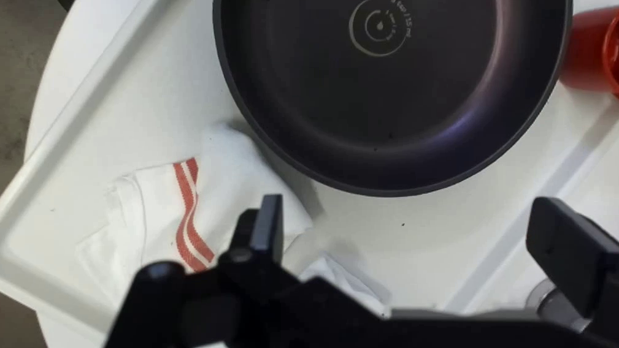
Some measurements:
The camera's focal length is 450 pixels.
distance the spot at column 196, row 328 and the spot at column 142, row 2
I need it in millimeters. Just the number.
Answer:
351
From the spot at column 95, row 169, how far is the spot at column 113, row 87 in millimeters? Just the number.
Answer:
81
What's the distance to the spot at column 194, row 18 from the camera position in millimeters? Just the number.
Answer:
414
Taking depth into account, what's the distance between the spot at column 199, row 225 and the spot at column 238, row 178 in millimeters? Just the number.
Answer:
54
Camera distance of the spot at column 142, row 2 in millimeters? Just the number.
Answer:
386
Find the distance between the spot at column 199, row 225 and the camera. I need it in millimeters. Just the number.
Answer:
406
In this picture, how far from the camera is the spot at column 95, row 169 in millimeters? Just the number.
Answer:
435
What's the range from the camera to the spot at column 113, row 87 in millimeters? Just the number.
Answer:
416
